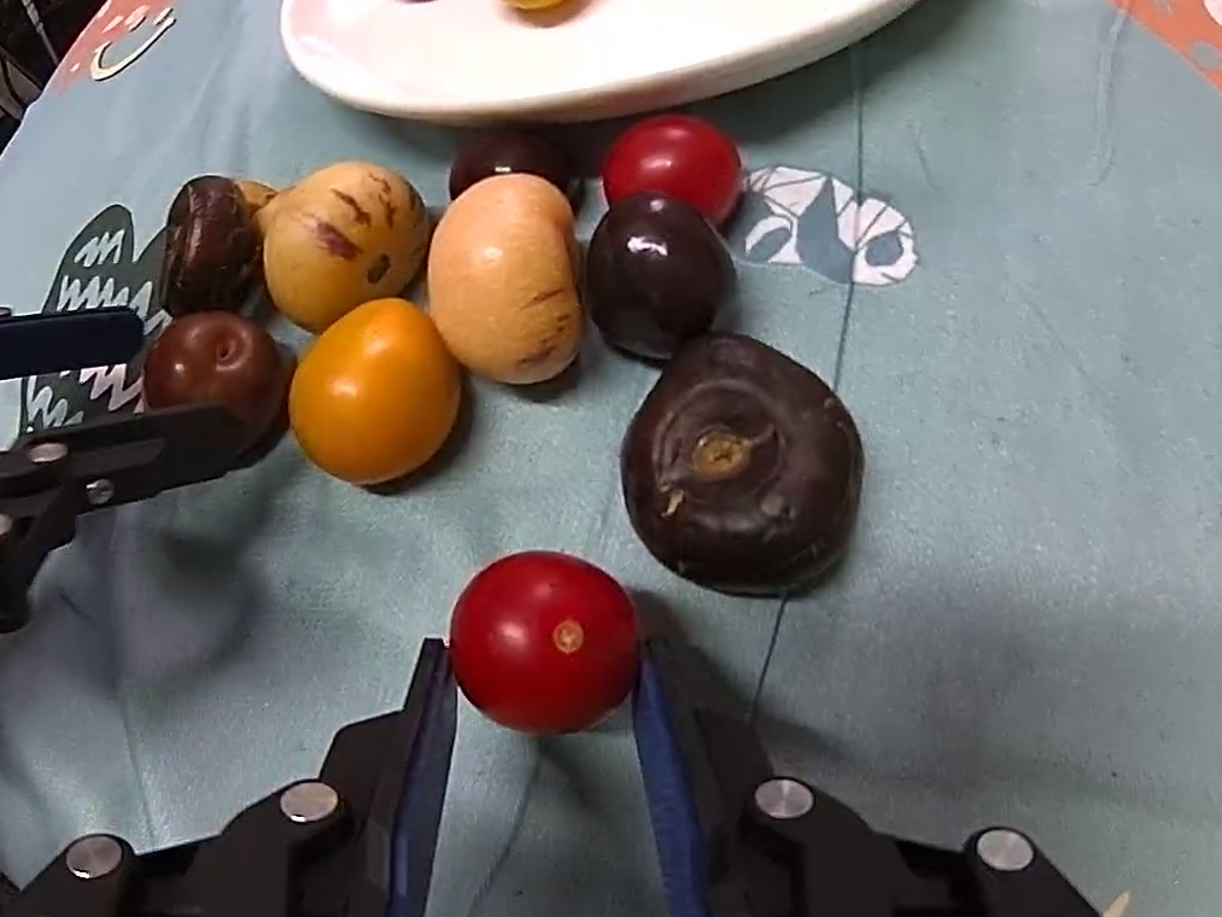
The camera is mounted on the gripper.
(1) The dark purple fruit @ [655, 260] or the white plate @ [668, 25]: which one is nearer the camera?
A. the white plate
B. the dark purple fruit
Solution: B
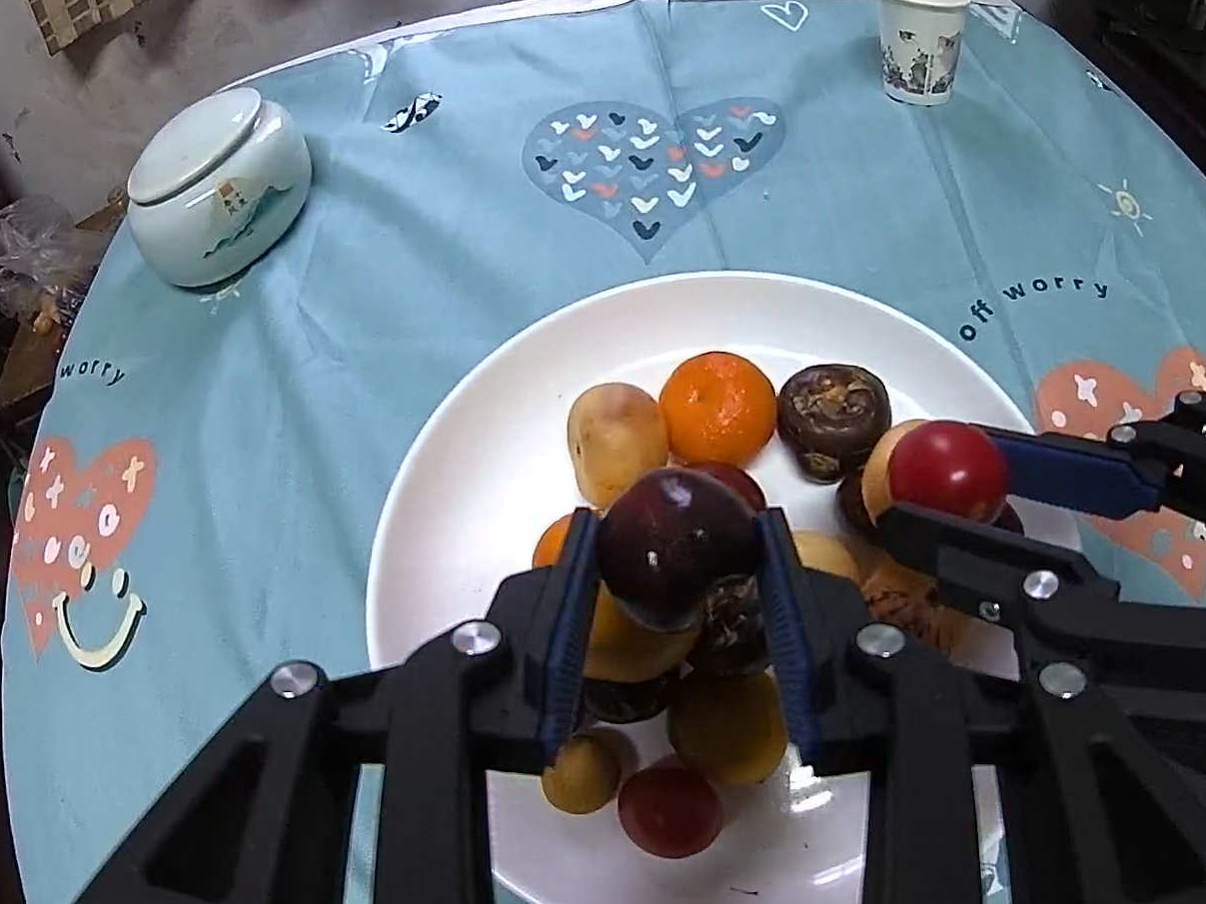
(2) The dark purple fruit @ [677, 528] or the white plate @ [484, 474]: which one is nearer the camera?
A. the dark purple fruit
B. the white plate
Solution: A
